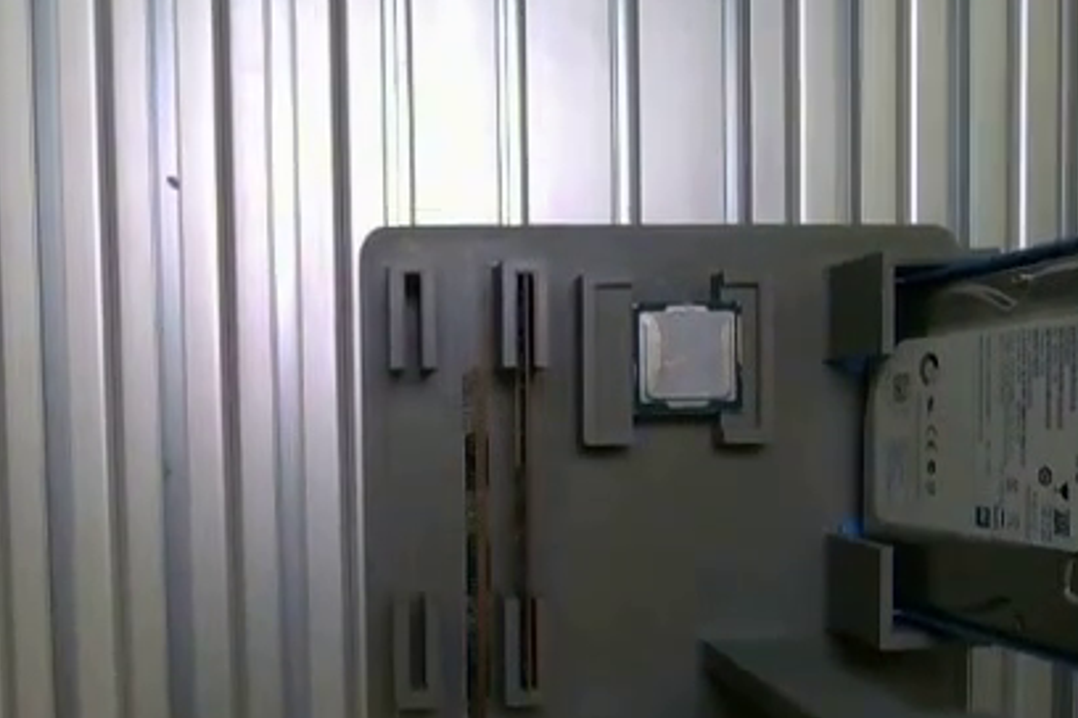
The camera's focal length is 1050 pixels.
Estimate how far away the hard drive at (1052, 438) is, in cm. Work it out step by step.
True size ≈ 10.1 cm
Opposite edges: (1051, 652), (1053, 256)
Size in the image = √((1053 - 1051)² + (652 - 256)²) = 396 px
Distance = focal length × true size / size in the image = 1050 × 10.1 / 396 = 26.8 cm
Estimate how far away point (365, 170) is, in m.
0.355
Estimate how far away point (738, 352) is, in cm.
34.4
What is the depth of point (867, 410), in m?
0.348
